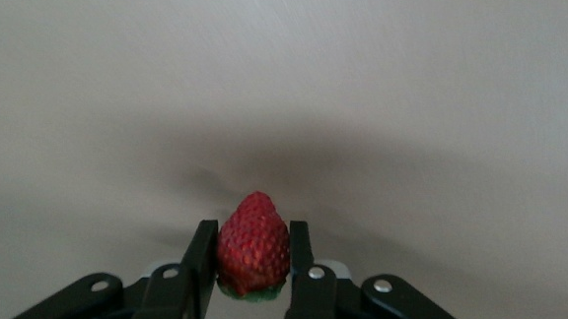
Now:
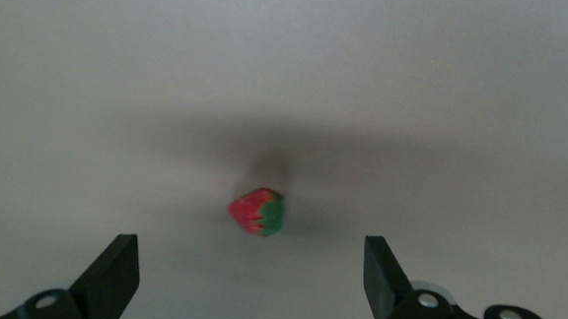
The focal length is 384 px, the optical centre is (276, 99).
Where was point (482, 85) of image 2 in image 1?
[494, 218]
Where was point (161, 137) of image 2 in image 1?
[35, 243]
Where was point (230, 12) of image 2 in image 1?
[145, 82]
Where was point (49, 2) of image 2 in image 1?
out of view
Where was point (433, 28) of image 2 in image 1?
[430, 132]
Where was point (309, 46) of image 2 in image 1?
[252, 141]
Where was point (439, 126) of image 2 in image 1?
[427, 269]
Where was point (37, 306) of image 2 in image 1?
on the gripper
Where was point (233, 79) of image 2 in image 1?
[142, 175]
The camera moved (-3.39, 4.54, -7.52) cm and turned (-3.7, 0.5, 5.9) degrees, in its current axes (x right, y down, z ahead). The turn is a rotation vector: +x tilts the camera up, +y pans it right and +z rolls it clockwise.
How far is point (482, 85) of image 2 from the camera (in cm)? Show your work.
Match in image 1: (494, 218)
Lens distortion: small
Without the rotation = (494, 218) rotated by (3.7, -0.5, -5.9) degrees = (496, 169)
Shift in y = 169 − 85 = 84 px
Pixels from centre = 169 − 99 = 70 px
Depth = (focal length × move down − pixels from centre × move ahead) / shift = (384 × 4.54 − 70 × (-7.52)) / 84 = (1743.36 − (-526.4)) / 84 = 2269.76 / 84 = 27.0 cm
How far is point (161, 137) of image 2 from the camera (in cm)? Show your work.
Match in image 1: (35, 243)
Lens distortion: small
Without the rotation = (35, 243) rotated by (3.7, -0.5, -5.9) degrees = (51, 240)
Shift in x = 51 − 161 = -110 px
Pixels from centre = 51 − 276 = -225 px
Depth = (focal length × move right − pixels from centre × move ahead) / shift = (384 × (-3.39) − (-225) × (-7.52)) / (-110) = (-1301.76 − 1692) / (-110) = -2993.76 / (-110) = 27.2 cm
